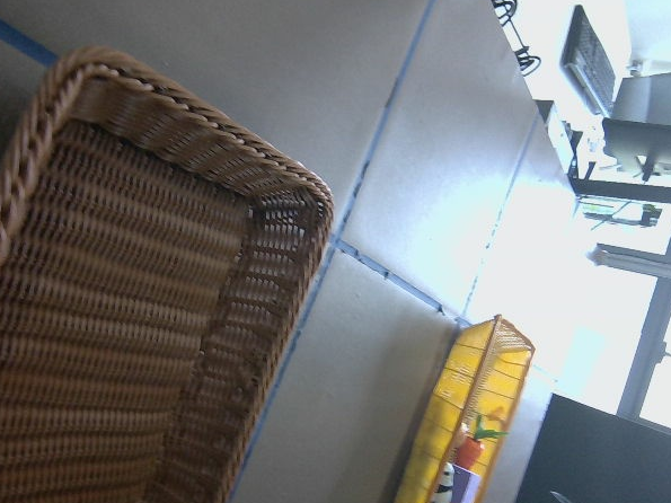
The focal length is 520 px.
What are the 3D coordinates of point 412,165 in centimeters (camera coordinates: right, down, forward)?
(9.6, -10.7, 65.6)

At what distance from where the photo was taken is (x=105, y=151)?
34.5 centimetres

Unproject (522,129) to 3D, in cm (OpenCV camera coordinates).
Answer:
(32.0, -20.9, 90.2)

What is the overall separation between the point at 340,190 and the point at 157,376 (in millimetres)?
262

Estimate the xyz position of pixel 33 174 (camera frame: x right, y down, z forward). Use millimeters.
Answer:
(-150, -38, 261)

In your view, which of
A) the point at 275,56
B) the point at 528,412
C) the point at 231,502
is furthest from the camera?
the point at 528,412

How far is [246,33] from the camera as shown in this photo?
42.3 centimetres

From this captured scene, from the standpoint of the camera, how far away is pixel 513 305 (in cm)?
106.0

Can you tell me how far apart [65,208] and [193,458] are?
22.3 cm

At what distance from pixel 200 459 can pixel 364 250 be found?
29.5 cm

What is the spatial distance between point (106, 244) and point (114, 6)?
15.4cm

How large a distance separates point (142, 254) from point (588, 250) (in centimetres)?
134.6

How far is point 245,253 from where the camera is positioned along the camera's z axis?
449mm

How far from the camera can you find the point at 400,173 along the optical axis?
640 mm

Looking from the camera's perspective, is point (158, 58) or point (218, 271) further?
point (218, 271)

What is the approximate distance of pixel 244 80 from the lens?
431 mm

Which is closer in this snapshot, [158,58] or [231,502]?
[158,58]

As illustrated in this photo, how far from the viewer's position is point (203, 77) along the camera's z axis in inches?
15.74

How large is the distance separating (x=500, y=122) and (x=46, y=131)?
0.71 m

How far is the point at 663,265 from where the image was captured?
142.5 centimetres

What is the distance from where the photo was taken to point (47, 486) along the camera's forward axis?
1.174 feet

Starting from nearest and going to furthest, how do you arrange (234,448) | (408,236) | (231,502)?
(234,448) → (231,502) → (408,236)

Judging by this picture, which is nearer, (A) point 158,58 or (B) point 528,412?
(A) point 158,58
